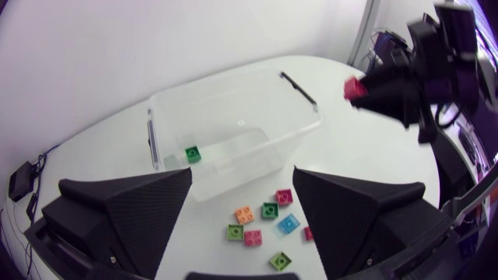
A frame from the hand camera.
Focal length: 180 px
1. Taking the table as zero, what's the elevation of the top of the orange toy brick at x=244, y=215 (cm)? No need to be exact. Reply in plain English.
Its top is 2 centimeters up.
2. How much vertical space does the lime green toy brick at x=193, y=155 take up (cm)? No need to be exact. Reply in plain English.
It's 3 centimeters tall.
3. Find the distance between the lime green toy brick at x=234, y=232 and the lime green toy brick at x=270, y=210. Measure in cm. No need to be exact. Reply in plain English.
My estimate is 9 centimeters.
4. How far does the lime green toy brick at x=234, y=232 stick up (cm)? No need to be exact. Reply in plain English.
It's 2 centimeters tall.
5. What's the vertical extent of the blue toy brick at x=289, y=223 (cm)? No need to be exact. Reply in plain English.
Its top is 2 centimeters up.
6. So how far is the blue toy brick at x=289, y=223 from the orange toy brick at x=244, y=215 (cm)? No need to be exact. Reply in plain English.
About 9 centimeters.
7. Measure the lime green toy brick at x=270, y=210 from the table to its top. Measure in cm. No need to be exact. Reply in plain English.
Its top is 2 centimeters up.
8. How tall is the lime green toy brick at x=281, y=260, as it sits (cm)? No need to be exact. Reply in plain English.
It stands 2 centimeters high.
